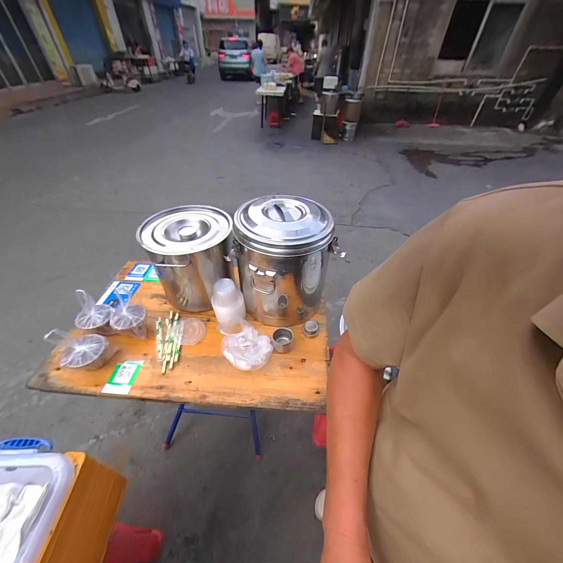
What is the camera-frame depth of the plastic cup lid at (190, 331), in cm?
91.4
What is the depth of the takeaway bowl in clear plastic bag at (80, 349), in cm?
77.5
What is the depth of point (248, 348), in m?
0.78
